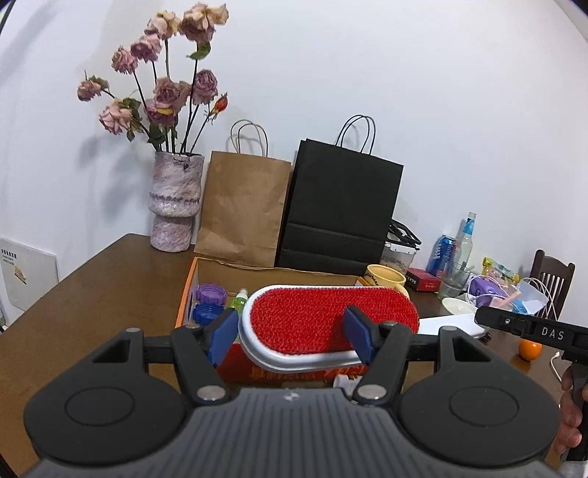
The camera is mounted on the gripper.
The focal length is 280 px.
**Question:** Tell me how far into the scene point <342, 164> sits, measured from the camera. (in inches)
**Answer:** 24 inches

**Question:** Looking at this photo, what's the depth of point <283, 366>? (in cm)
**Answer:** 14 centimetres

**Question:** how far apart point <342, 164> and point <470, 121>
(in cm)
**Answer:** 51 centimetres

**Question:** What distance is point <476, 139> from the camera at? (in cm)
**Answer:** 71 centimetres

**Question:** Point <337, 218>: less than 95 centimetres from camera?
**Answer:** yes

